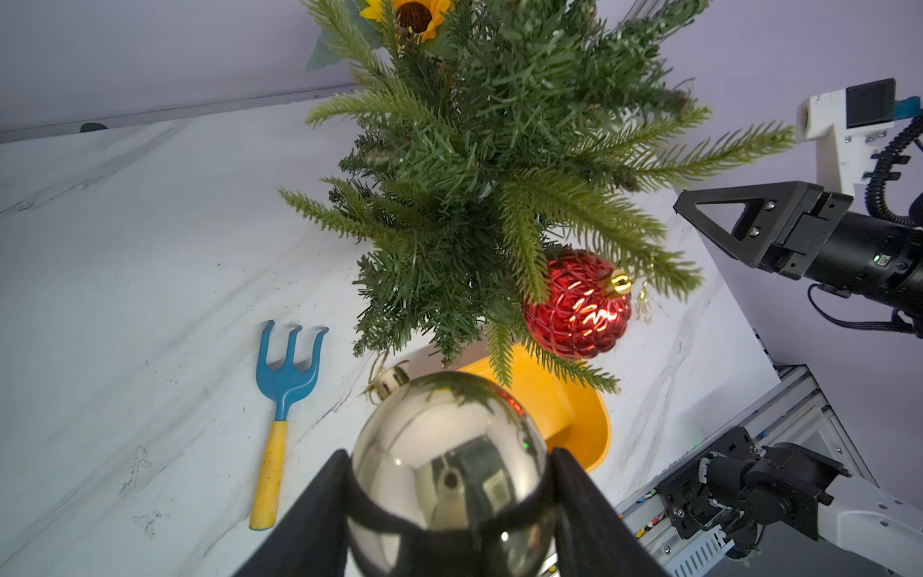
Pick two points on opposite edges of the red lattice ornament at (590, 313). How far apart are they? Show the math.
Physical size ≈ 4.3 cm
Edge pixels: (551, 290), (623, 333)
Size in pixels = √((623 - 551)² + (333 - 290)²) = 84 px
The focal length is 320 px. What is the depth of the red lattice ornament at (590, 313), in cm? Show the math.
Distance from the camera = focal length · physical size / size in pixels = 320 · 4.3 / 84 = 16.4 cm
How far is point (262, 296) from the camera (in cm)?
42.1
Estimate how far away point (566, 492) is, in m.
0.075
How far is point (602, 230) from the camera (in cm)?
14.6
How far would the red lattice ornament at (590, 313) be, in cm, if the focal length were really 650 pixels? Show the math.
Distance from the camera = focal length · physical size / size in pixels = 650 · 4.3 / 84 = 33.3 cm
